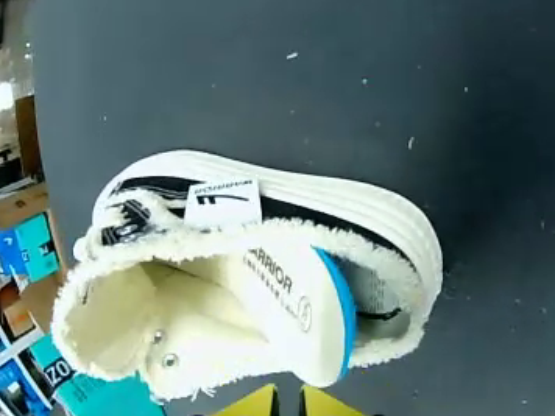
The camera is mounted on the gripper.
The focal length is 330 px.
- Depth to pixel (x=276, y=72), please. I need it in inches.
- ~6.6 in
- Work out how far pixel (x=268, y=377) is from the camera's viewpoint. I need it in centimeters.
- ~25.6 cm
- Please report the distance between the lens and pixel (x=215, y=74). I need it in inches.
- ~7.5 in
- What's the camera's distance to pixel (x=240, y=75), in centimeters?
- ~18.0 cm
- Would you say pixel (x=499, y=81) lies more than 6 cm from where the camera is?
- Yes
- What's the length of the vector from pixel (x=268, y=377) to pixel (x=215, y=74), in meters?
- ~0.242 m
